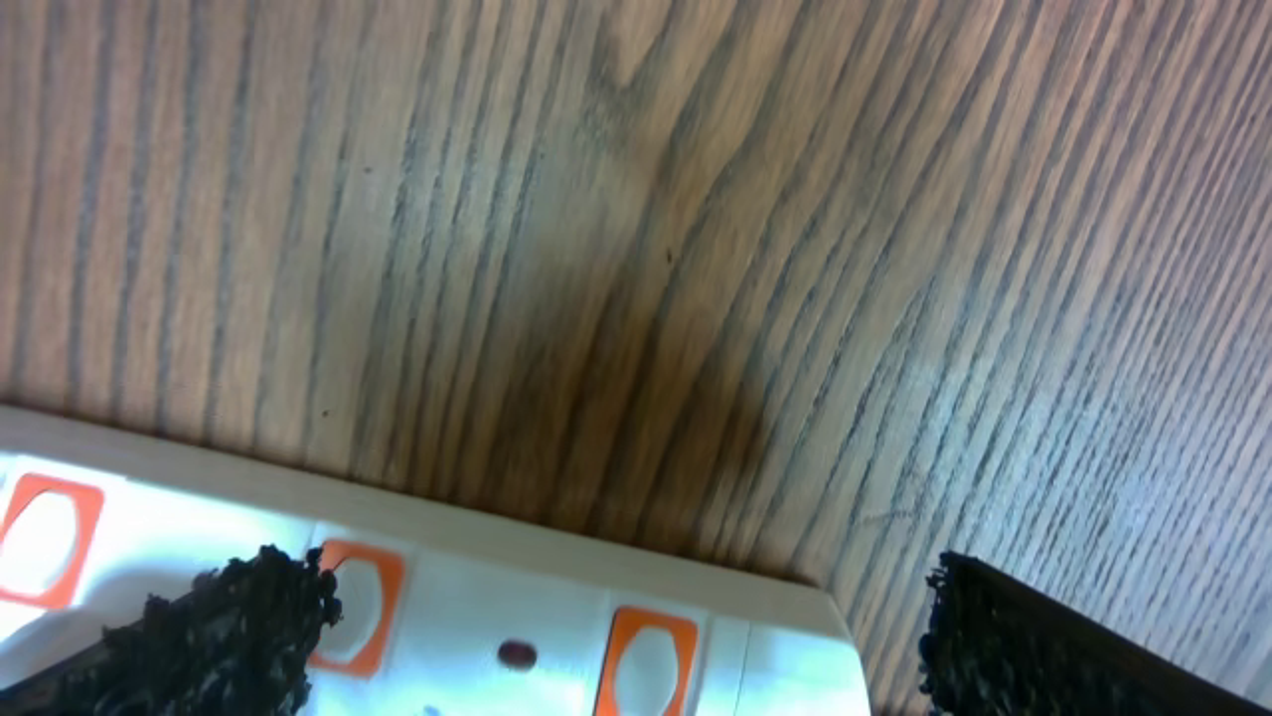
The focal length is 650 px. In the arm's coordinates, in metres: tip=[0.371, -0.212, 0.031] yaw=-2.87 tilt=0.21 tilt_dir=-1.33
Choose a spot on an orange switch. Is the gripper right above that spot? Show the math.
Orange switch: at (650, 647)
Where the gripper would land: (629, 485)
Error right in the image ~ 0.003 m
Error up in the image ~ -0.022 m
Image right, in the arm's axes = (cos(yaw), sin(yaw)) = (cos(-2.87), sin(-2.87)) = (-0.963, -0.268)
Image up, in the arm's axes = (-sin(yaw), cos(yaw)) = (0.268, -0.963)
Move = error right * image right + error up * image up = 0.003 * (-0.963, -0.268) + (-0.022) * (0.268, -0.963) = (-0.009, 0.020) m
New position = tip + move = (0.371, -0.212) + (-0.009, 0.020) = (0.362, -0.192) m
Length of the move = sqrt((-0.009)**2 + 0.020**2) = 0.022 m
Lined up (within 0.02 m)? 0.022 >= 0.02, so no
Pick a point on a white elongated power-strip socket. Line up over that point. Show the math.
White elongated power-strip socket: at (513, 617)
Where the gripper would land: (629, 485)
Error right in the image ~ -0.021 m
Error up in the image ~ -0.016 m
Image right, in the arm's axes = (cos(yaw), sin(yaw)) = (cos(-2.87), sin(-2.87)) = (-0.963, -0.268)
Image up, in the arm's axes = (-sin(yaw), cos(yaw)) = (0.268, -0.963)
Move = error right * image right + error up * image up = -0.021 * (-0.963, -0.268) + (-0.016) * (0.268, -0.963) = (0.016, 0.021) m
New position = tip + move = (0.371, -0.212) + (0.016, 0.021) = (0.387, -0.191) m
Length of the move = sqrt(0.016**2 + 0.021**2) = 0.026 m
Lined up before the move (within 0.02 m)? 0.026 >= 0.02, so no
